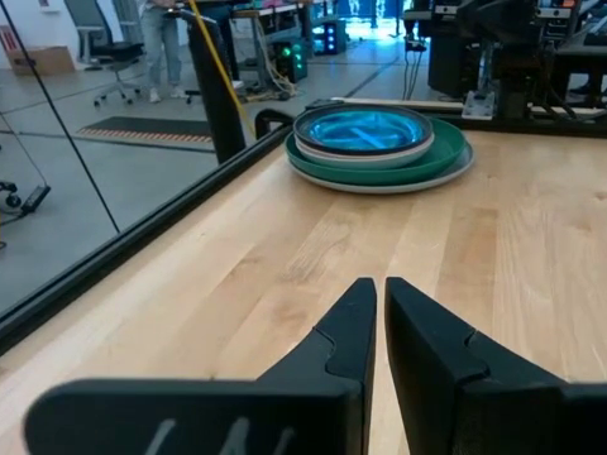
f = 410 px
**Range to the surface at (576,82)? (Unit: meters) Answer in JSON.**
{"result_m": 1.080}

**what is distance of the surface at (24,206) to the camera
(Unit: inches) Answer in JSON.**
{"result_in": 108.7}

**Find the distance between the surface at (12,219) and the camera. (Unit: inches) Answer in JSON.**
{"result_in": 105.7}

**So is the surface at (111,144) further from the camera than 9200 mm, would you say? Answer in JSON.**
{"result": false}

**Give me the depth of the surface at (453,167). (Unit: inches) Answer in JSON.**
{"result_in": 20.4}

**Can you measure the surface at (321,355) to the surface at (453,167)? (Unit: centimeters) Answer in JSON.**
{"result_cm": 50.3}

